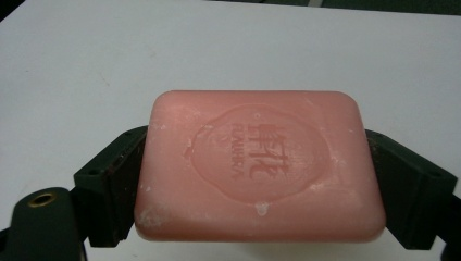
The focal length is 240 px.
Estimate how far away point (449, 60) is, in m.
0.233
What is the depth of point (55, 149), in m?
0.269
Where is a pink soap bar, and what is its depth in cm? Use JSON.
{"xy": [258, 171], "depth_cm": 7.4}
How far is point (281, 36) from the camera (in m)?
0.290
